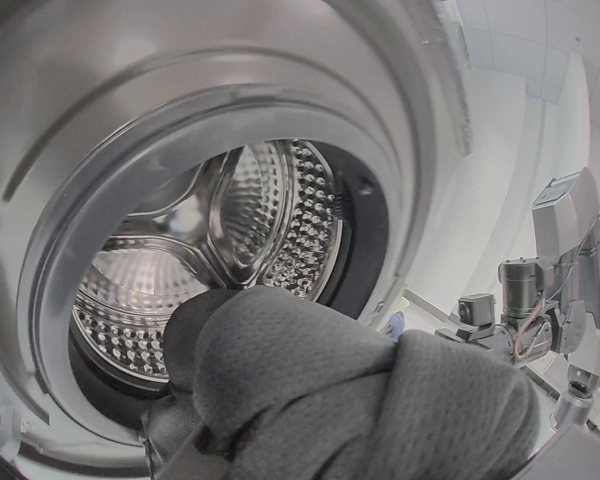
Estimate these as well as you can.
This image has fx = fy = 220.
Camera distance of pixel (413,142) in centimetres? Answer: 17.8
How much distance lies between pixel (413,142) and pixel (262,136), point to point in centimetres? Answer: 15.6
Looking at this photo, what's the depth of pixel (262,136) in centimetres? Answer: 8.3
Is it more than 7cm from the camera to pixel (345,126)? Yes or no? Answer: Yes
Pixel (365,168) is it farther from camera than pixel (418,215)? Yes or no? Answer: No
